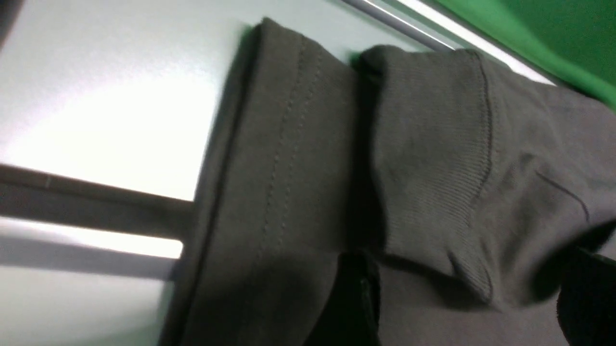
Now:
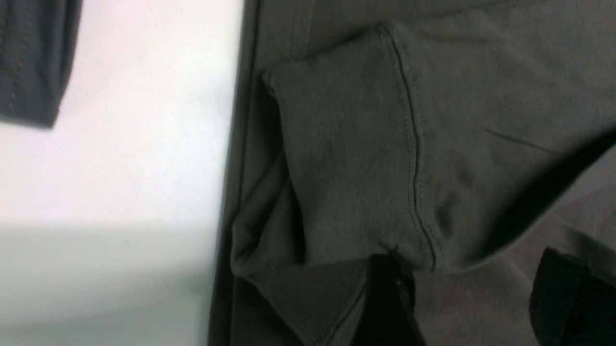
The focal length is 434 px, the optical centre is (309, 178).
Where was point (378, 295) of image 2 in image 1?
on the gripper
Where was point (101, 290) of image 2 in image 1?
out of view
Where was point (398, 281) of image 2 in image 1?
on the gripper
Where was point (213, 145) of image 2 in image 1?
out of view
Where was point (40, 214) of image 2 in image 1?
out of view
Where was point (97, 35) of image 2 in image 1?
out of view
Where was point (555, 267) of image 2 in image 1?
on the gripper
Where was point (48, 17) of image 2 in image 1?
out of view
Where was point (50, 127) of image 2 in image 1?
out of view
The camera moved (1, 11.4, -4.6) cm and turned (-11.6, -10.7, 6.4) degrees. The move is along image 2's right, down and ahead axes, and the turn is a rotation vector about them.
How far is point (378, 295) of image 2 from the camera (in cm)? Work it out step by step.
Same point in image 1: it moves with the camera, so can't triangulate
Estimated depth ≈ 9.3 cm
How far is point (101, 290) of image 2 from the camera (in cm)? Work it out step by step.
Same point in image 1: out of view, so can't triangulate
Estimated depth ≈ 15.2 cm
